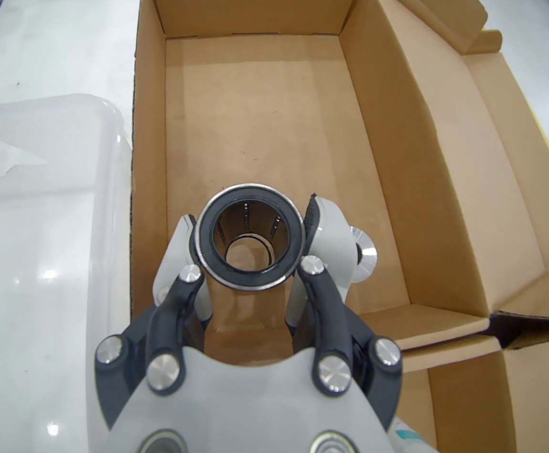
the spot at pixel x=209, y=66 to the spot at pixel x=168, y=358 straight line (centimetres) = 27
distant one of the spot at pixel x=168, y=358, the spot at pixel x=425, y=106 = spot at pixel x=425, y=106
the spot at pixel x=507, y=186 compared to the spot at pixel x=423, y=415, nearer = spot at pixel x=423, y=415
